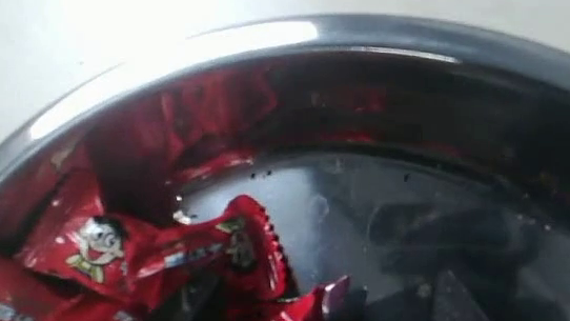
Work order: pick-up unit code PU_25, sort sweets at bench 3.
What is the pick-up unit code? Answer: PU_25
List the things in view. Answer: Shiny metal container, red packets with cartoon faces
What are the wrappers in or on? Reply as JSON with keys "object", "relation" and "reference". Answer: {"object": "wrappers", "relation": "in", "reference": "metal bowl"}
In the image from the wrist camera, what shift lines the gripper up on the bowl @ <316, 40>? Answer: left: 3 millimetres, up: 59 millimetres
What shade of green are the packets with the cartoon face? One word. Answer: Red
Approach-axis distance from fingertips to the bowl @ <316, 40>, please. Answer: approximately 8 millimetres
